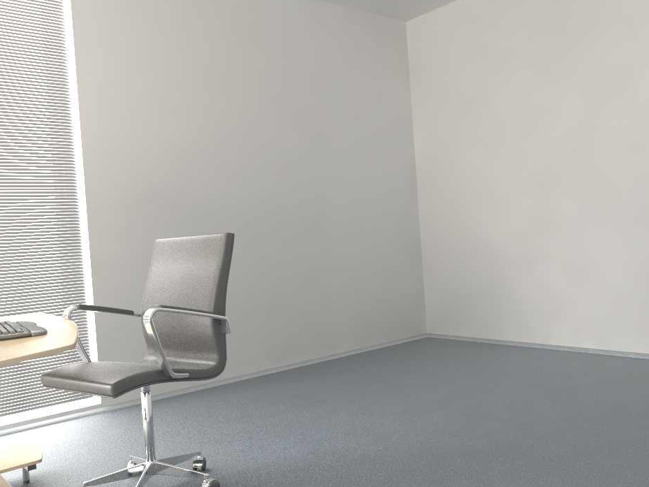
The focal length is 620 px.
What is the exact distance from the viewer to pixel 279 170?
4.88m

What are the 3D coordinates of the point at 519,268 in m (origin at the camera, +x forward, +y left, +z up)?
(5.08, -1.60, -0.21)

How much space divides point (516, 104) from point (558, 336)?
1.89 meters

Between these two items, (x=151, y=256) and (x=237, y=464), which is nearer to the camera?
(x=237, y=464)

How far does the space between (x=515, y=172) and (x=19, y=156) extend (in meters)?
3.64

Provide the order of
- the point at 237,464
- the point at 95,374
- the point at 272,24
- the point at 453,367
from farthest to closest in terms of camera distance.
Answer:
the point at 272,24, the point at 453,367, the point at 237,464, the point at 95,374

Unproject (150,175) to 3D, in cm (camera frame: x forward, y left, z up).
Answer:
(420, 117, 46)

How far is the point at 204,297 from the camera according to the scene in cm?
261

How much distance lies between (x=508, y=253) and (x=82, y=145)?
3.37 m

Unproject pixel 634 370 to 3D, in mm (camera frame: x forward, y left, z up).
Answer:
(3985, -2011, -824)

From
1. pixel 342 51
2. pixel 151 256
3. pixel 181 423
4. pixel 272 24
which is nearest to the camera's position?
pixel 181 423

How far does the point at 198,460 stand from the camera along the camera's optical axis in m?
2.74

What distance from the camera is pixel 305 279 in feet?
16.4

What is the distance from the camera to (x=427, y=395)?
3738 mm

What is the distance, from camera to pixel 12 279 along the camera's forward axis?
3.70 metres

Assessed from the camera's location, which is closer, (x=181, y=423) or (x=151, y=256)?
(x=181, y=423)

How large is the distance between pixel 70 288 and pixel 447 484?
2.64 metres

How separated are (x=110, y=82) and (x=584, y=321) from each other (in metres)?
3.79

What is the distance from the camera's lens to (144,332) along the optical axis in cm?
284

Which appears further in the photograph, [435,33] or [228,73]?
[435,33]

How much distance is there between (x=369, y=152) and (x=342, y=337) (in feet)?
5.38

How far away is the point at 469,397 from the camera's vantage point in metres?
3.64

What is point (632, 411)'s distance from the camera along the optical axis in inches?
124
